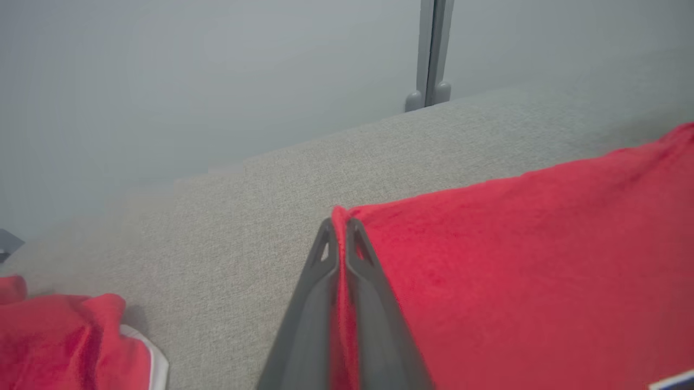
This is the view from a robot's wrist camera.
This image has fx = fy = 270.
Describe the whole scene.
A dark gripper pinches the edge of a red cloth above a grey, textured surface. More red material with a white edge lies at the lower left. Behind the surface is a plain pale grey background with a grey upright post.
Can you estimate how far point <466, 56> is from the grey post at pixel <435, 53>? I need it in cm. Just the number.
7.5
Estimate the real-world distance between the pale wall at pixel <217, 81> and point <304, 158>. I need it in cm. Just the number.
29.3
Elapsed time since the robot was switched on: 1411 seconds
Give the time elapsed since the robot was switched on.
1411 seconds
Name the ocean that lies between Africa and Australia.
The Indian Ocean
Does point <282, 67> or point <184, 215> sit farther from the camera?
point <282, 67>
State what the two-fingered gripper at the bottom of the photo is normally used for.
It is used to grasp and move objects.
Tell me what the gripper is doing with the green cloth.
The cloth is red, not green; it's being pinched.
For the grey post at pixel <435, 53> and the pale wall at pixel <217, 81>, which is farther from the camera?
grey post
